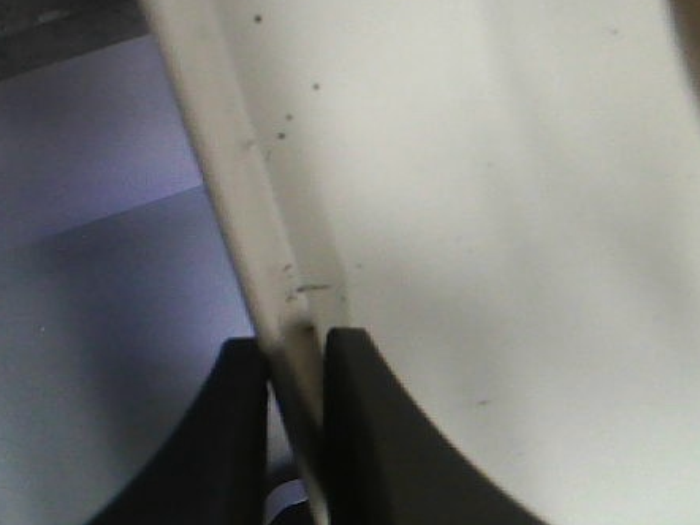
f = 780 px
Pixel x=49, y=426 or pixel x=410, y=405: which one is nearer the camera?
Answer: pixel x=410, y=405
What distance is pixel x=659, y=242 from the camera at? Report lengths in millimetres. A rough figure will do. Just the number.
Answer: 142
Camera-to-pixel x=477, y=378 range? Report lengths in millimetres. A rough figure will do. Just the number.
Answer: 141
